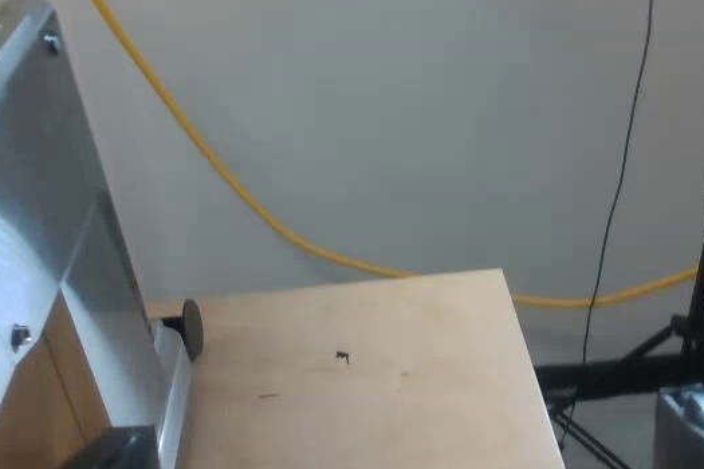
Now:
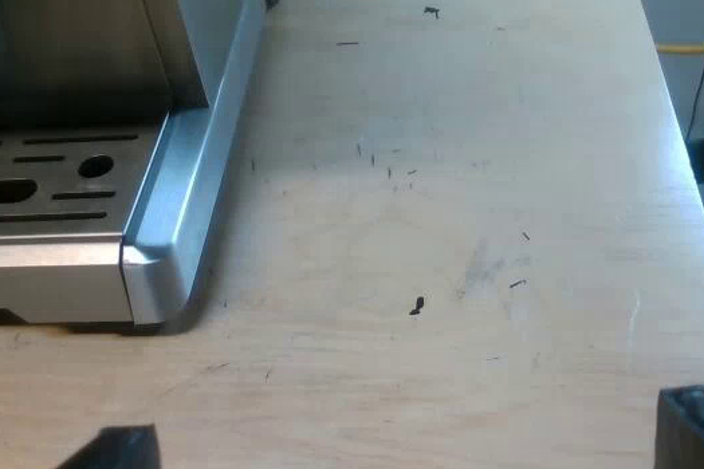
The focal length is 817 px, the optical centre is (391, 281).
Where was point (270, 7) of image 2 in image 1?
[194, 359]
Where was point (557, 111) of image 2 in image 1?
[462, 466]
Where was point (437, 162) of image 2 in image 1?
out of view
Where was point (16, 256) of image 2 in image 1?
out of view
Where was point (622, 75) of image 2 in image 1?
[515, 424]
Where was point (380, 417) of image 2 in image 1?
out of view
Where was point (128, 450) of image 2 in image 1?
on the gripper
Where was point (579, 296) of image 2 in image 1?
out of view
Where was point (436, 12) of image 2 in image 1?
[347, 357]
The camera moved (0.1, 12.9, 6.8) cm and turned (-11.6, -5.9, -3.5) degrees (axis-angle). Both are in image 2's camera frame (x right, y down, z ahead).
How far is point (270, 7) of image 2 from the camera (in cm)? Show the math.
Same point in image 1: (194, 359)
Lens distortion: small
Corrected for the turn = (194, 359) rotated by (11.6, 5.9, 3.5) degrees = (282, 184)
Disparity in y = 184 - 7 = 177 px
Pixels from centre = 184 - 281 = -97 px
Depth = (focal length * move down - pixels from centre * move ahead) / disparity = (817 * 12.9 - (-97) * 6.8) / 177 = (10539.3 - (-659.6)) / 177 = 11198.9 / 177 = 63.3 cm
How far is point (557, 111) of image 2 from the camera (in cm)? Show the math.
Same point in image 1: (462, 466)
Lens distortion: small
Corrected for the turn = (462, 466) rotated by (11.6, 5.9, 3.5) degrees = (539, 305)
Disparity in y = 305 - 111 = 194 px
Pixels from centre = 305 - 281 = 24 px
Depth = (focal length * move down - pixels from centre * move ahead) / disparity = (817 * 12.9 - 24 * 6.8) / 194 = (10539.3 - 163.2) / 194 = 10376.1 / 194 = 53.5 cm
